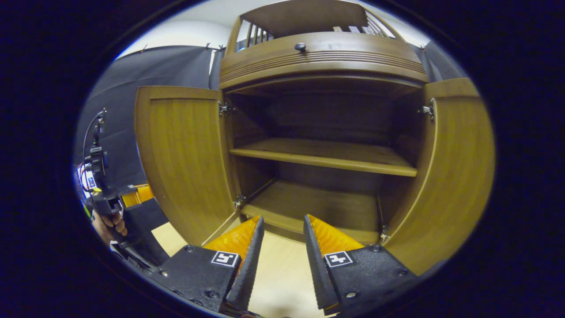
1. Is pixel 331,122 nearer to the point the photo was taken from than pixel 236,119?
no
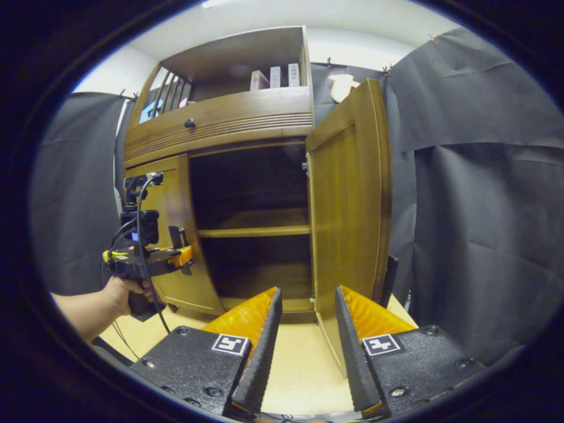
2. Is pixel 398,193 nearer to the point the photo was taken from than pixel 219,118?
no
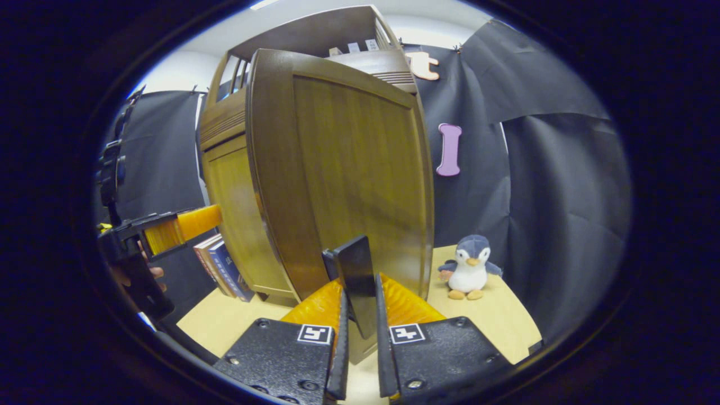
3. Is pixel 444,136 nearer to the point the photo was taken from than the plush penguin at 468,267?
no
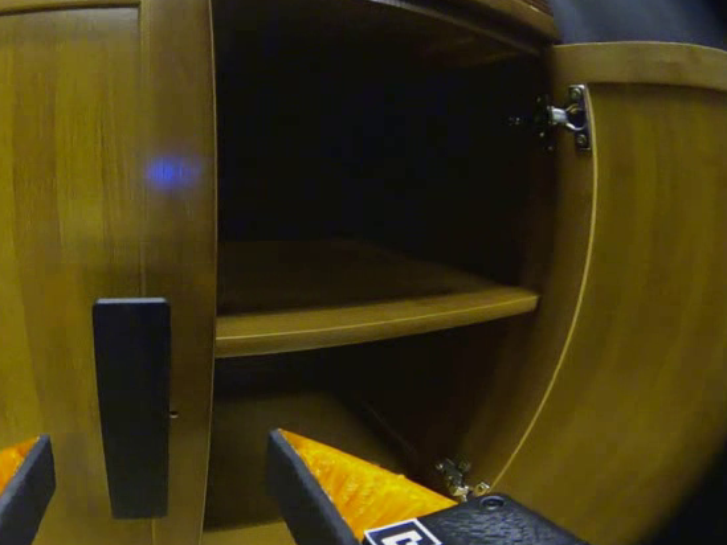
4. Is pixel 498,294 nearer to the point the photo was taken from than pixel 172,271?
no
